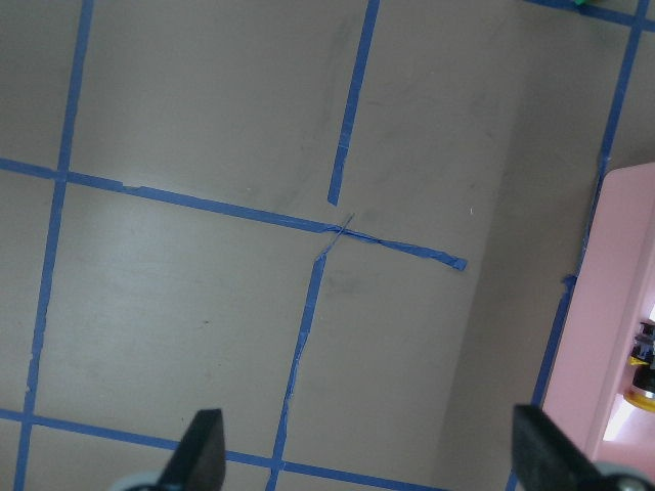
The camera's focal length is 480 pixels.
<question>Which is farther away in this picture, the surface at (514, 457) or the surface at (467, 344)?</question>
<answer>the surface at (467, 344)</answer>
<question>Distance, the surface at (496, 351) to the surface at (467, 344), in centimeters?</question>
<answer>3.0 cm</answer>
<question>is the surface at (429, 91) further away than 87 cm from cam
Answer yes or no.</question>
<answer>no</answer>
<question>How far off is the surface at (287, 57) from whoever took this picture, in centimeters?</question>
<answer>41.9 cm</answer>
<question>please estimate depth for the surface at (253, 447)
[centimeters]</question>
<answer>46.3 cm</answer>
<question>What's the distance between the surface at (253, 447) and the surface at (287, 57), in centimeters?</question>
<answer>36.7 cm</answer>
